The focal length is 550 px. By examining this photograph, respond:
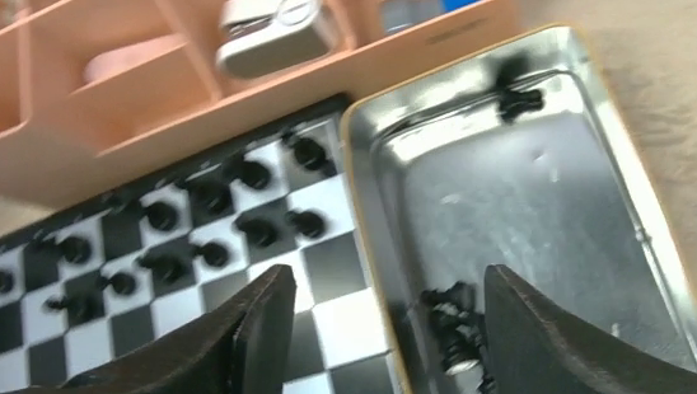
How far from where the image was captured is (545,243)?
258mm

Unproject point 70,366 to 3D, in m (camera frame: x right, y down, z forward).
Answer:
(-0.160, 0.098, 0.328)

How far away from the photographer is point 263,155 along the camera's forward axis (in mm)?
315

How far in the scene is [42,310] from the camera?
13.65 inches

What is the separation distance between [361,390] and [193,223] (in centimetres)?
13.6

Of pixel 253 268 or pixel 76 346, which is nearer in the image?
pixel 253 268

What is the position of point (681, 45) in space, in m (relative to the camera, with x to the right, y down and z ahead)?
(0.164, -0.075, 0.261)

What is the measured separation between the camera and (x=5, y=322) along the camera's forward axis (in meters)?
0.356

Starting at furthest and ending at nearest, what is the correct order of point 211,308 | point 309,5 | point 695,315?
point 211,308
point 309,5
point 695,315

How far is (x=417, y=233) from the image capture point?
28.4cm

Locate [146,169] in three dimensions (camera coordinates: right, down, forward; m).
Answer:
(-0.121, -0.016, 0.346)

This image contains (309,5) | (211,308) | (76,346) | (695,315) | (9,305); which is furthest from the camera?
(9,305)

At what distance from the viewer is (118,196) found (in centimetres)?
34.7

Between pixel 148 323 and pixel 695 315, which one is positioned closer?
pixel 695 315

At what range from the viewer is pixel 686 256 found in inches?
9.28

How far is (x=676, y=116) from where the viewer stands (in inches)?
9.96

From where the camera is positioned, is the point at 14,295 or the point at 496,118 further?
the point at 14,295

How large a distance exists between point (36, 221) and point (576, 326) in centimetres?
38.9

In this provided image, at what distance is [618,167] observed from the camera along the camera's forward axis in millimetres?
250

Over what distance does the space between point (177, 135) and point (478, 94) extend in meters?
0.168

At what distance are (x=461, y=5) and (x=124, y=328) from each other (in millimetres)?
254

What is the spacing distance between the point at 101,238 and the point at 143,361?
0.283m

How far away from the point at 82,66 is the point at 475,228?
9.52 inches
